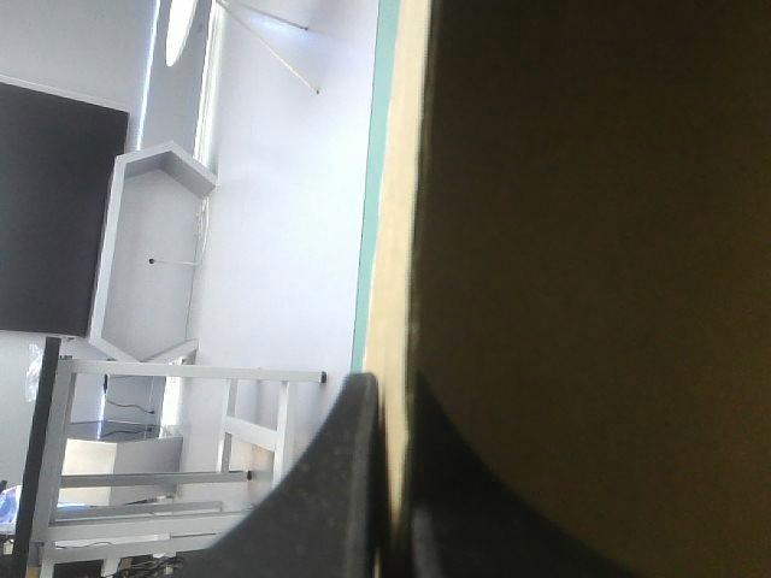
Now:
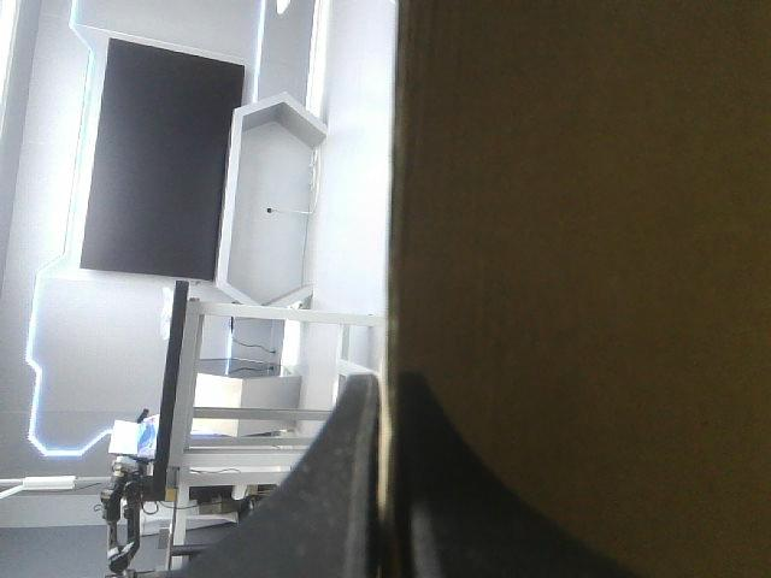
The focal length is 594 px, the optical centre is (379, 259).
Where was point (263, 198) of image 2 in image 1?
[145, 248]
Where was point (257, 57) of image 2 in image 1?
[142, 105]
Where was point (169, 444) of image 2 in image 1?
[32, 518]
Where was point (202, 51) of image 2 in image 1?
[82, 96]
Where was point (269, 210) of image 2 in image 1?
[151, 260]
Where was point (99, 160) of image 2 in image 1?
out of view
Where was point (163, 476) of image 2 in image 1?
[24, 553]
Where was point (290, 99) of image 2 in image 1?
[177, 148]
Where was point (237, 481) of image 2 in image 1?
[109, 554]
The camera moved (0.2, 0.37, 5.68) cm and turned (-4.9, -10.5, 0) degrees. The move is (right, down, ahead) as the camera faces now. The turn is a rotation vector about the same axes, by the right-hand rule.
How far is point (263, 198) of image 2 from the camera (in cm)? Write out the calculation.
Same point in image 1: (145, 248)
Lens distortion: small
Without the rotation = (145, 248) rotated by (4.9, 10.5, 0) degrees = (263, 199)
Disparity in y = 199 − 198 = 1 px, too small to triangulate
Depth by eye ≈ 553.2 cm
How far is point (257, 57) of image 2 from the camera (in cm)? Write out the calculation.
Same point in image 1: (142, 105)
Lens distortion: small
Without the rotation = (142, 105) rotated by (4.9, 10.5, 0) degrees = (257, 59)
Disparity in y = 59 − 57 = 2 px, too small to triangulate
Depth by eye ≈ 558.3 cm
